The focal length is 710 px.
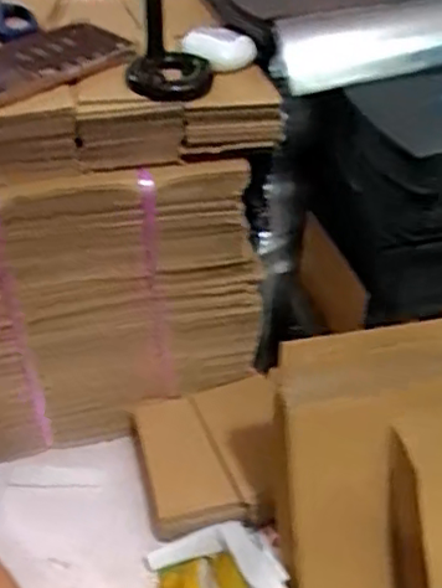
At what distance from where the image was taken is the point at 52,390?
0.707 meters

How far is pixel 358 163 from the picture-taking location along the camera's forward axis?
1.876 feet

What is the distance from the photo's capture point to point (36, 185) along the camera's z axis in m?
0.576

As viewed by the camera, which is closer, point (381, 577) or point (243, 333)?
point (381, 577)

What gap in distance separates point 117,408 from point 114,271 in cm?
16.6

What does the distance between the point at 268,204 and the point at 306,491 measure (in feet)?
0.988

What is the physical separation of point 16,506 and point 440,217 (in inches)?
18.84

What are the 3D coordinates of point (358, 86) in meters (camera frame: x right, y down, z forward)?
(0.114, -0.171, 0.611)

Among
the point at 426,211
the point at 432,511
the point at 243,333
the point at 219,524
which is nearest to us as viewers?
the point at 426,211

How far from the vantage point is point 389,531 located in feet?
1.802

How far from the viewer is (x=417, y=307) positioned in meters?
0.555

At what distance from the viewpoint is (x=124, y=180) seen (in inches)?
23.25

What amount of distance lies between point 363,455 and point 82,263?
293 millimetres

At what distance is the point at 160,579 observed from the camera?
2.007 ft

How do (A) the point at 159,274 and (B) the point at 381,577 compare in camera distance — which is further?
(A) the point at 159,274

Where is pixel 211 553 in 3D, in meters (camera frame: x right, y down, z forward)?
(-0.009, 0.233, 0.614)

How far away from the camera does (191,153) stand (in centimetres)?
59.3

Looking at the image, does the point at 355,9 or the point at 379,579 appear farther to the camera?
the point at 355,9

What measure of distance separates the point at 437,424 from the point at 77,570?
0.349m

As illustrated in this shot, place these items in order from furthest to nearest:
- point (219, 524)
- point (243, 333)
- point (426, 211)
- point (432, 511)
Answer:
point (243, 333) > point (219, 524) > point (432, 511) > point (426, 211)

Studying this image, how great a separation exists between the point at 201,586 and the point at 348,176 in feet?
1.209

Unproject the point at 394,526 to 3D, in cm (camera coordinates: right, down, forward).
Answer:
(13.8, 18.5, 54.6)

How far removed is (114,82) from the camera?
56.4cm
